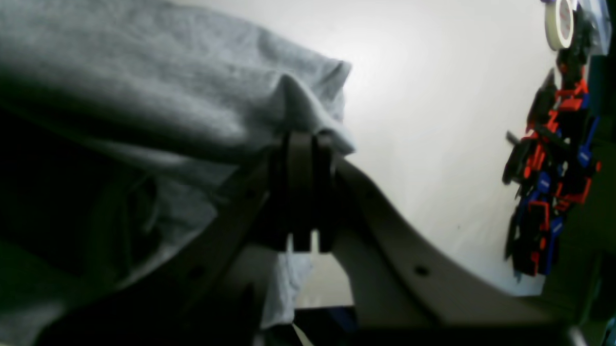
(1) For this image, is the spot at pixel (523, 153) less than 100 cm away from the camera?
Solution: Yes.
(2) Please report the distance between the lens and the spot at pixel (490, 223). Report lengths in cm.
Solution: 52.1
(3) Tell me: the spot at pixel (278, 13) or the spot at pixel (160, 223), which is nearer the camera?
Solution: spot at pixel (160, 223)
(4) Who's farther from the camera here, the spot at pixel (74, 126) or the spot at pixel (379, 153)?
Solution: spot at pixel (379, 153)
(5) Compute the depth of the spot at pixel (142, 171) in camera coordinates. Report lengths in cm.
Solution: 16.8
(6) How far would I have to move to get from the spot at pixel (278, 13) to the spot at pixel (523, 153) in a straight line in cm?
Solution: 52.0
